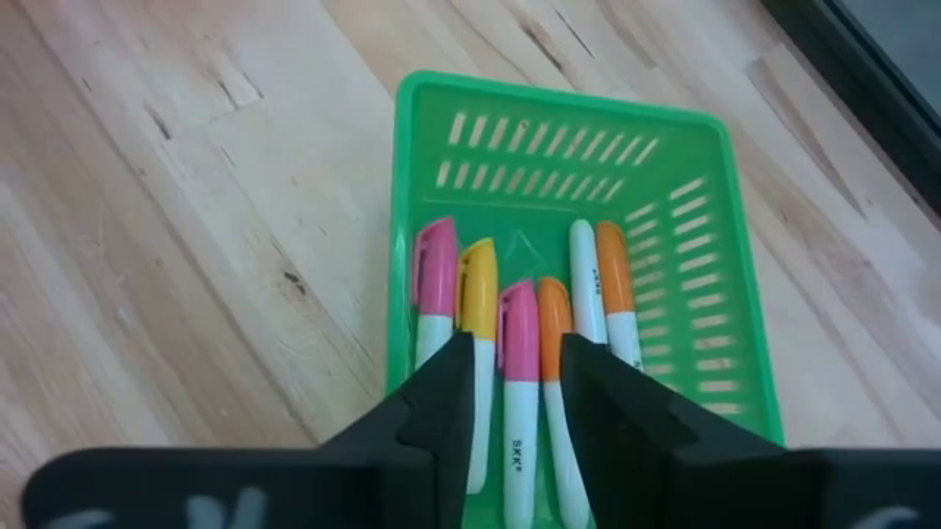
Would moving the gripper 100 millimetres in its pointing direction leave it still before the green bin at pixel (x=590, y=265)? (Y/N)
N
Sideways move to line up with the green bin at pixel (x=590, y=265), please. [mm] Number only. Use signs: + is right.
35
